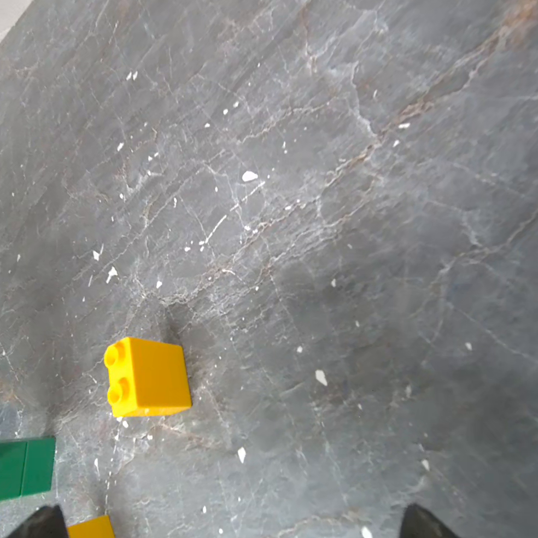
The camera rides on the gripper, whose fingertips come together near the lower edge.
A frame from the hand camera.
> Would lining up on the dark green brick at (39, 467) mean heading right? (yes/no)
no
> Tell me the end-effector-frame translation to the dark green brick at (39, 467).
left: 129 mm, down: 100 mm, forward: 107 mm
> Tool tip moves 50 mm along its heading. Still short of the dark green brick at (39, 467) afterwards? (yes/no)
yes
